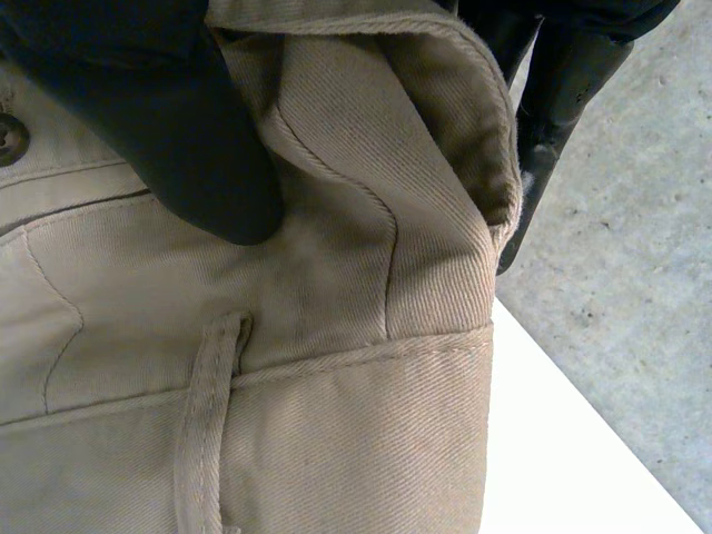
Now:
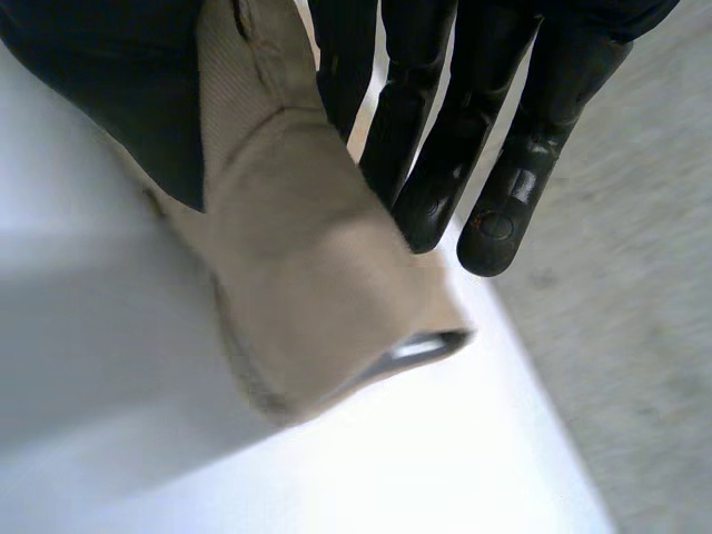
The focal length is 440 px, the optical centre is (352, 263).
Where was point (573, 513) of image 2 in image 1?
out of view
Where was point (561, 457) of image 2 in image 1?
[662, 508]
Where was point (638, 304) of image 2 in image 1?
[694, 323]
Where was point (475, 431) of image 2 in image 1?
[564, 511]
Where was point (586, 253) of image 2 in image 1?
[622, 281]
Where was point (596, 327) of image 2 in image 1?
[656, 356]
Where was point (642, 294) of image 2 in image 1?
[695, 312]
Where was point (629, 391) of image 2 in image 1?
out of view
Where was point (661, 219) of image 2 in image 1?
[692, 232]
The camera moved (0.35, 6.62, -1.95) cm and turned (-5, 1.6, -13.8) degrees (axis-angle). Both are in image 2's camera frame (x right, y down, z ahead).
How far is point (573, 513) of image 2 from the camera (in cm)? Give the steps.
In image 1: out of view, so can't triangulate
Estimated depth: about 53.6 cm
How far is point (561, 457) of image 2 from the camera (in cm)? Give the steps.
In image 1: (662, 508)
Lens distortion: small
Without the rotation = (662, 508) rotated by (5, -1.6, 13.8) degrees = (572, 517)
Parallax in y = 517 - 457 = 60 px
Pixels from centre = 517 - 263 = 254 px
Depth = (focal length * move down - pixels from centre * move ahead) / parallax = (440 * 6.62 - 254 * (-1.95)) / 60 = (2912.8 - (-495.3)) / 60 = 3408.1 / 60 = 56.8 cm
